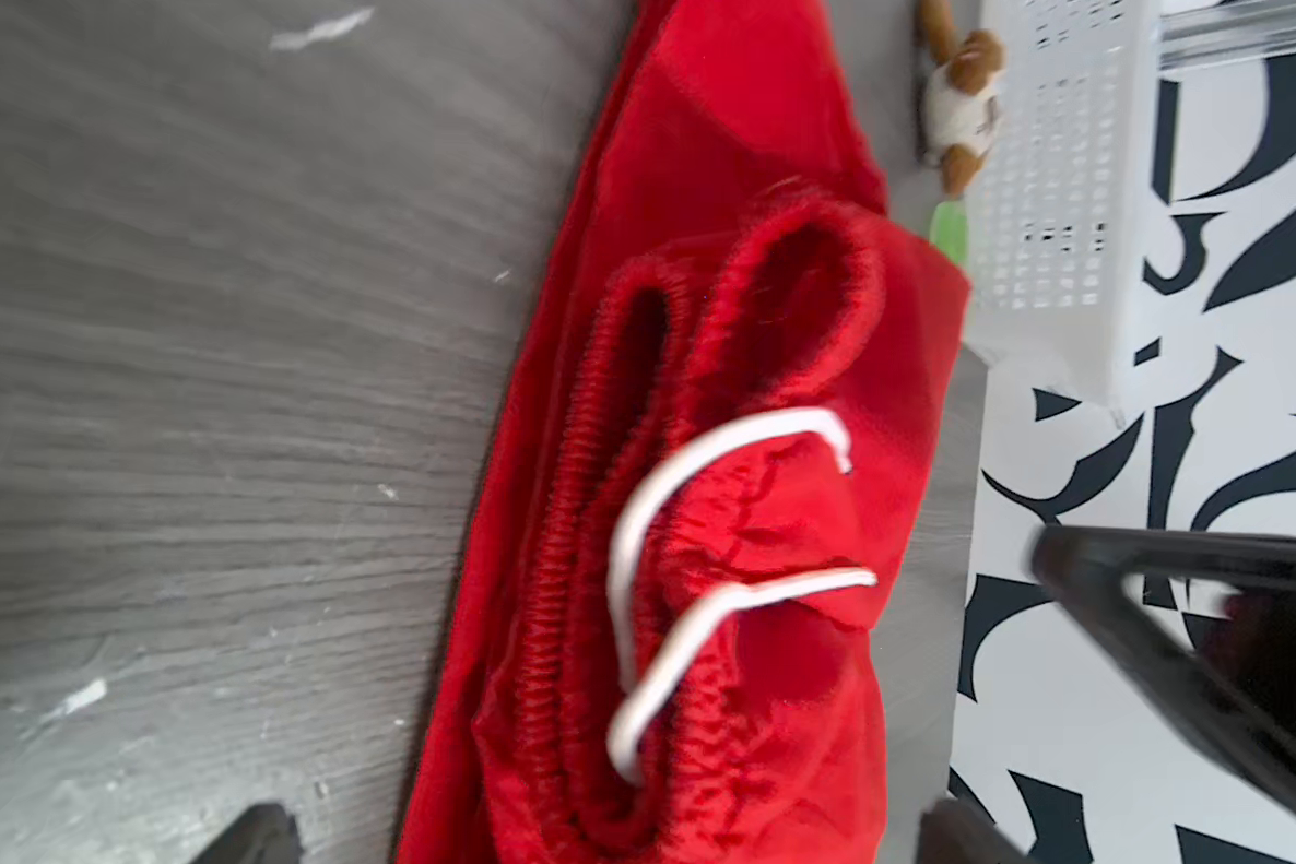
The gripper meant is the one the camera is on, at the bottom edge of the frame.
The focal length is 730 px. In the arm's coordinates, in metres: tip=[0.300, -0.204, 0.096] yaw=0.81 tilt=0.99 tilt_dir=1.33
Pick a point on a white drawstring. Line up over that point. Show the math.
White drawstring: at (650, 690)
Going straight down, the gripper lands at: (264, 710)
Error right in the image ~ 0.053 m
Error up in the image ~ -0.001 m
Image right, in the arm's axes = (cos(yaw), sin(yaw)) = (cos(0.81), sin(0.81)) = (0.689, 0.724)
Image up, in the arm's axes = (-sin(yaw), cos(yaw)) = (-0.724, 0.689)
Move = error right * image right + error up * image up = 0.053 * (0.689, 0.724) + (-0.001) * (-0.724, 0.689) = (0.037, 0.038) m
Target = tip + move = (0.300, -0.204) + (0.037, 0.038) = (0.337, -0.166) m
Length of the move = sqrt(0.037**2 + 0.038**2) = 0.053 m
Lined up before the move (within 0.02 m)? 0.053 >= 0.02, so no
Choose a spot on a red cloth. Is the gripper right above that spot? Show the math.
Red cloth: at (708, 249)
Going straight down, the gripper lands at: (264, 710)
Error right in the image ~ 0.089 m
Error up in the image ~ 0.090 m
Image right, in the arm's axes = (cos(yaw), sin(yaw)) = (cos(0.81), sin(0.81)) = (0.689, 0.724)
Image up, in the arm's axes = (-sin(yaw), cos(yaw)) = (-0.724, 0.689)
Move = error right * image right + error up * image up = 0.089 * (0.689, 0.724) + 0.090 * (-0.724, 0.689) = (-0.004, 0.126) m
Target = tip + move = (0.300, -0.204) + (-0.004, 0.126) = (0.296, -0.078) m
Length of the move = sqrt((-0.004)**2 + 0.126**2) = 0.126 m
Lined up (within 0.02 m)? 0.126 >= 0.02, so no
